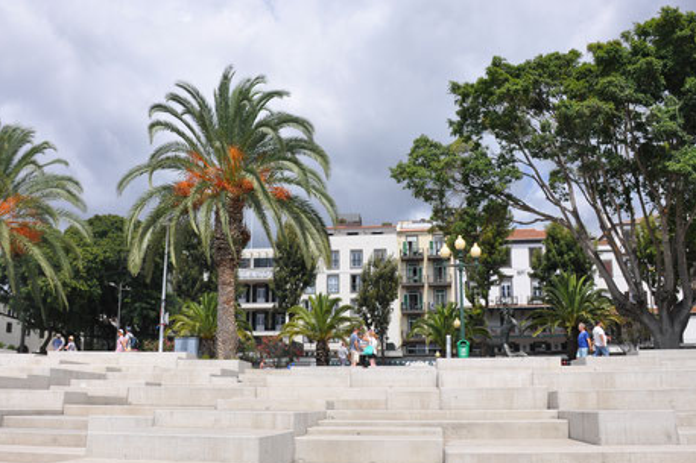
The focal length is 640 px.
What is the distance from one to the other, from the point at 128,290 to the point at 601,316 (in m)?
32.0

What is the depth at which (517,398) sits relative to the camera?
31.6 feet

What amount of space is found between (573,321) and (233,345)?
23.4m

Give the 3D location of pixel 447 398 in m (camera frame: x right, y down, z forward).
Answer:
(1.52, 2.56, 9.84)

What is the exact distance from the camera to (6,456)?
6886 mm

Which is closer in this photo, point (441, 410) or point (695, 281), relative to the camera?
point (441, 410)

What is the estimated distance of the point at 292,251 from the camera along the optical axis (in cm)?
4496

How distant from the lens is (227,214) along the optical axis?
62.5 ft

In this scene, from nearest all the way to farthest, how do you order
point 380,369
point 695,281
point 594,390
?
point 594,390 → point 380,369 → point 695,281

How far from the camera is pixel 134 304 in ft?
154

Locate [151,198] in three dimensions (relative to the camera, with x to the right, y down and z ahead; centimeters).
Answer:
(-612, -103, 2001)

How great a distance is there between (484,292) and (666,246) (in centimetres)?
1707

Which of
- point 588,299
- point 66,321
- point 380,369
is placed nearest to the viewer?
point 380,369

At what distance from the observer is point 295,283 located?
45.7 meters

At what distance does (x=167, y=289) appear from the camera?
46223 mm

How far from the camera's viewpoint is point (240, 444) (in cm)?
603

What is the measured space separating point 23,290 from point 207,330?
1984 cm

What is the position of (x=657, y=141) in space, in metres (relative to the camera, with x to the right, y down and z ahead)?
(10.48, -3.03, 21.97)

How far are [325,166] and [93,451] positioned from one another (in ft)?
48.7

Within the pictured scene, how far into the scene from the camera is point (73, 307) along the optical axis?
147ft

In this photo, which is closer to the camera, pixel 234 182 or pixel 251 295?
pixel 234 182

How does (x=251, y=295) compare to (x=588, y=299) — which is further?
(x=251, y=295)

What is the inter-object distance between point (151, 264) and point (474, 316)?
22909mm
